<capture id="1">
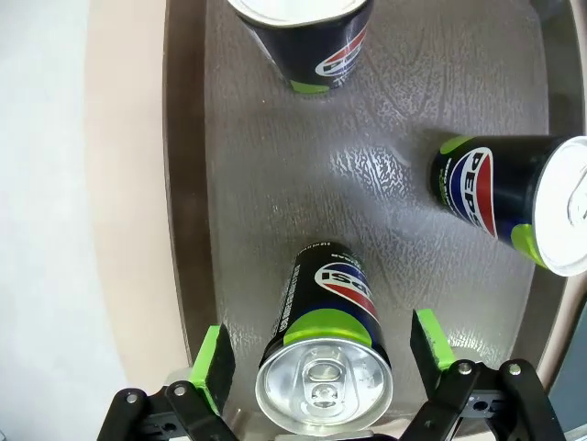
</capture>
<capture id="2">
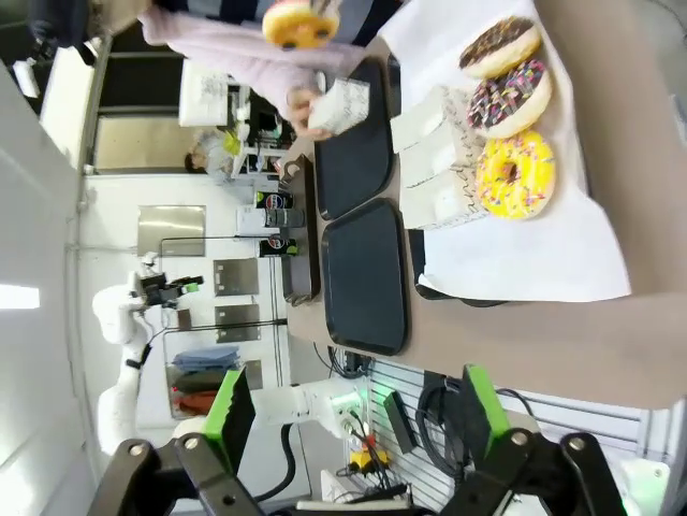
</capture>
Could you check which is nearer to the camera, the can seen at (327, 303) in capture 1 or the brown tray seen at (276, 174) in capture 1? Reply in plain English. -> Pretty sure it's the can.
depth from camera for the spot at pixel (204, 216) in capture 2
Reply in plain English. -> 379.4 centimeters from the camera.
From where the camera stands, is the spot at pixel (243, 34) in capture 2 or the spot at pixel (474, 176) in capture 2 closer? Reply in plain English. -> The spot at pixel (474, 176) in capture 2, I think.
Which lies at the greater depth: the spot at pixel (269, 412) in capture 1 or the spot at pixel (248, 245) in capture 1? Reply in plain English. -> The spot at pixel (248, 245) in capture 1 is more distant.
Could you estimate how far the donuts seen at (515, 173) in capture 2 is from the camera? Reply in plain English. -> Close to 33.9 centimeters.
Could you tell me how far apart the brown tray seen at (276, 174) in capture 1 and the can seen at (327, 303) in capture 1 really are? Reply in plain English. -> My estimate is 10.6 centimeters.
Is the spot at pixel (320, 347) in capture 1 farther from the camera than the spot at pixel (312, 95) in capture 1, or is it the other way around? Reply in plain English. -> The farther one is the spot at pixel (312, 95) in capture 1.
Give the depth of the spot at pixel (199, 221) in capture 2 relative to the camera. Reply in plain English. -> Depth: 377.0 centimeters.
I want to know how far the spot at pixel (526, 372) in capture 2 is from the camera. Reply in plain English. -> Its depth is about 37.5 centimeters.
